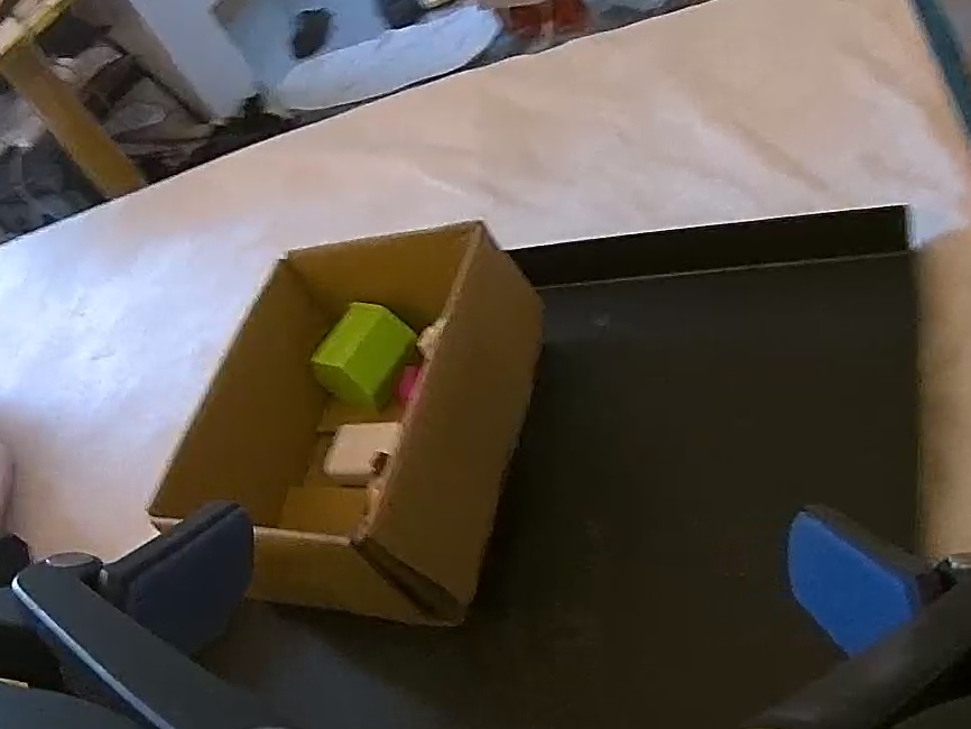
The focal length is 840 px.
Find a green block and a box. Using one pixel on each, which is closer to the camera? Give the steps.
Green block: at (363, 352), depth ≈ 47.9 cm
Box: at (428, 467), depth ≈ 36.7 cm
Compare the depths: 36.7 < 47.9
Closer: box
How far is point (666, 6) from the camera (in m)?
1.445
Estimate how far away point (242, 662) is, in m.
0.422
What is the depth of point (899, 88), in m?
0.489
